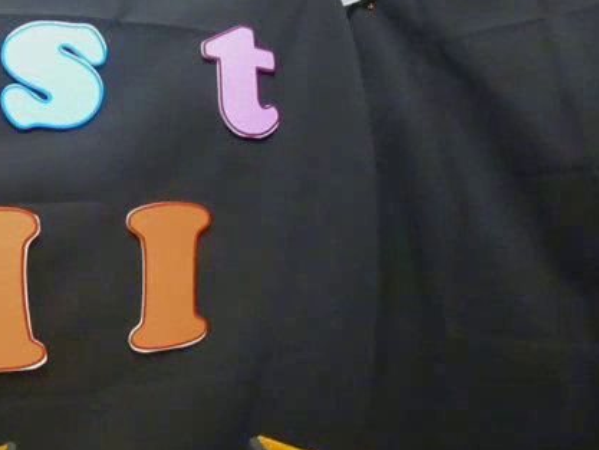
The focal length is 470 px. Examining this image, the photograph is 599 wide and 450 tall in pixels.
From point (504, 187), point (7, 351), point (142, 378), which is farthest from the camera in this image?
point (504, 187)

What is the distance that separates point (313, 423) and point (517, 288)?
587 mm

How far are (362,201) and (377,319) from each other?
1.107 ft

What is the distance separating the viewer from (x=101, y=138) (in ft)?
2.38

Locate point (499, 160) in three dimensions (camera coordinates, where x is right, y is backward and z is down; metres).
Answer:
(0.461, -0.955, -0.160)

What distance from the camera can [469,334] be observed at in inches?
38.46

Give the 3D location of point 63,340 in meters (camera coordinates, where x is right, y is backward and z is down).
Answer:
(-0.377, -0.658, 0.218)

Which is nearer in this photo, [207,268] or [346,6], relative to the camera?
[207,268]

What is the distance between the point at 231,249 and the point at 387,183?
0.51 metres

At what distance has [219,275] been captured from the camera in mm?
860

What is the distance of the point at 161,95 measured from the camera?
802 millimetres

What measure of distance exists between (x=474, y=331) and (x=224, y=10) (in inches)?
37.88

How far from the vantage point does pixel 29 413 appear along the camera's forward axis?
608 millimetres

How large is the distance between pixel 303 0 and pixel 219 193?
0.68 m

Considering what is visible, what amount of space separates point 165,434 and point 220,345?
22.7 cm

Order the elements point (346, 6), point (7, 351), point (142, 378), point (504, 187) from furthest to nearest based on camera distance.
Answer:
1. point (346, 6)
2. point (504, 187)
3. point (142, 378)
4. point (7, 351)

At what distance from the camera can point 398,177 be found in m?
1.16

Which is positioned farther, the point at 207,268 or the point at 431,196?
the point at 431,196

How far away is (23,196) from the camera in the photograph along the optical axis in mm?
628

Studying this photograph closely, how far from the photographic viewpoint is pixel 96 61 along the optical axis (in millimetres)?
727

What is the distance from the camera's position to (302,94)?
1048mm

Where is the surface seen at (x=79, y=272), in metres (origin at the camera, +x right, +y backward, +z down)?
(-0.356, -0.684, 0.089)

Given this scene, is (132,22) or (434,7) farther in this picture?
(434,7)
